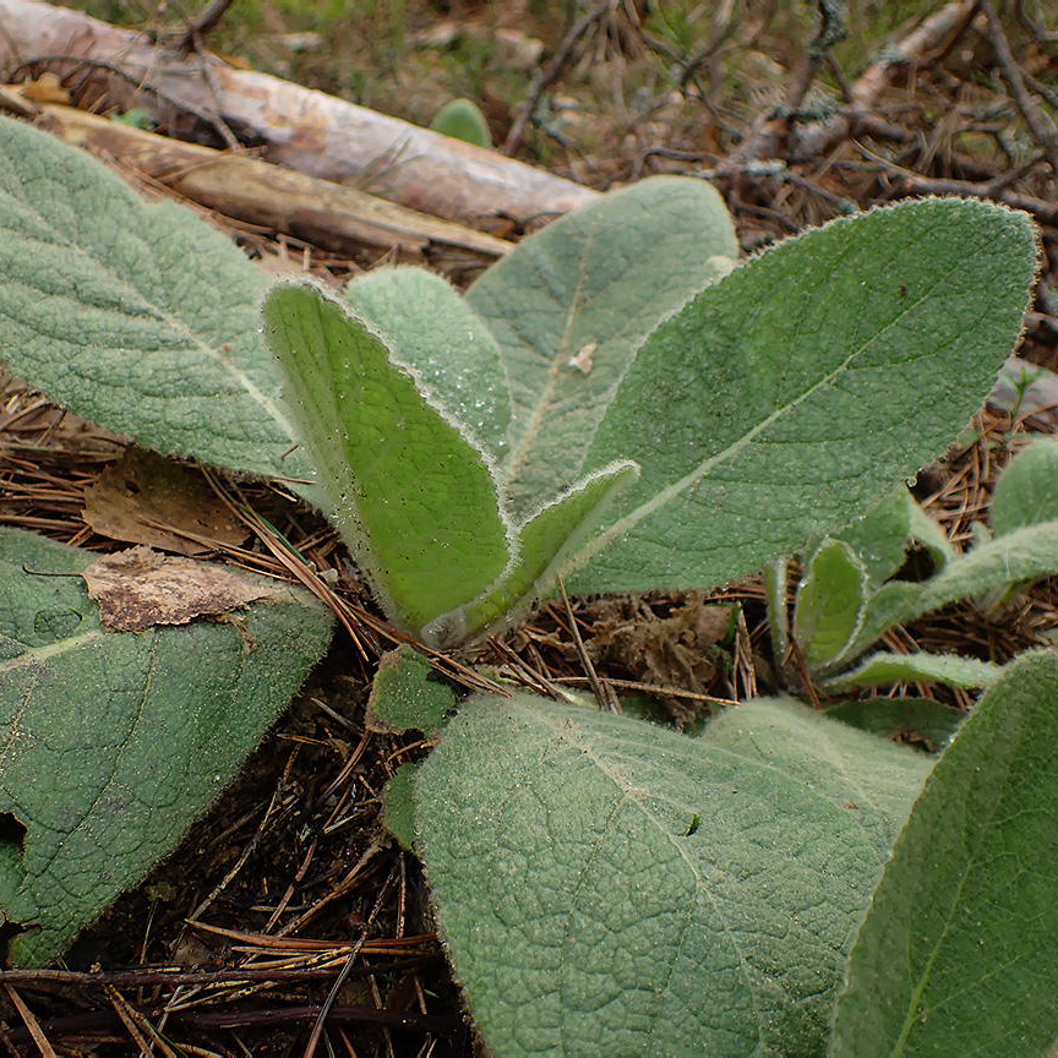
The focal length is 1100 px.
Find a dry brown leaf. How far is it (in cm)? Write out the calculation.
Pixel: (167, 590)
Opposite edges: (87, 590), (283, 590)
Size in the image = 283 - 87 = 196 px
Real size ≈ 5.6 cm
Depth = focal length × real size / size in the image = 1100 × 5.6 / 196 = 31.4 cm
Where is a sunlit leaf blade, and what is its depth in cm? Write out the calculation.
Pixel: (808, 390)
Opposite edges: (576, 576), (1024, 216)
Size in the image = √((1024 - 576)² + (576 - 216)²) = 575 px
Real size ≈ 16.7 cm
Depth = focal length × real size / size in the image = 1100 × 16.7 / 575 = 31.9 cm
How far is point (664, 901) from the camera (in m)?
0.247
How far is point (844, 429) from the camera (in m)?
0.316
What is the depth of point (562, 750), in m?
0.282
